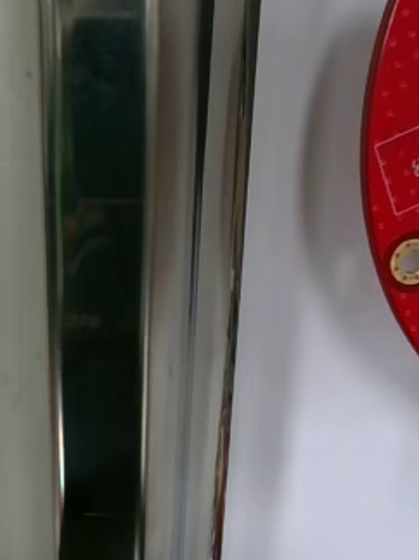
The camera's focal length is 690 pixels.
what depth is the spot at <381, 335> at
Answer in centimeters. Around 11.1 cm
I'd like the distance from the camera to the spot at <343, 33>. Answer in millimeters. Around 97 mm
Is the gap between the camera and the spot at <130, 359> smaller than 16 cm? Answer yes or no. Yes
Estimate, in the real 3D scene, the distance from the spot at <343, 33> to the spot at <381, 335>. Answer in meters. Around 0.045 m
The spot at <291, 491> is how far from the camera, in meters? Around 0.119 m
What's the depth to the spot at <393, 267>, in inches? Around 3.6 in
